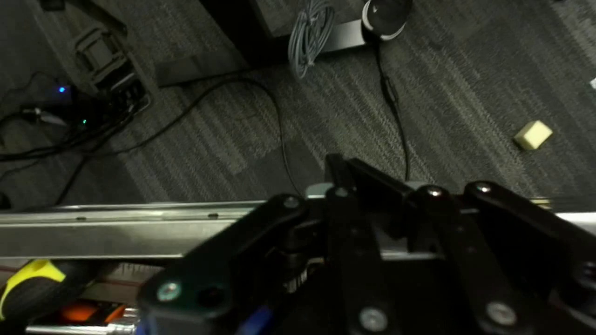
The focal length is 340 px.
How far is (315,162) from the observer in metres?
1.103

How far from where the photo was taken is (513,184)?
1021 millimetres
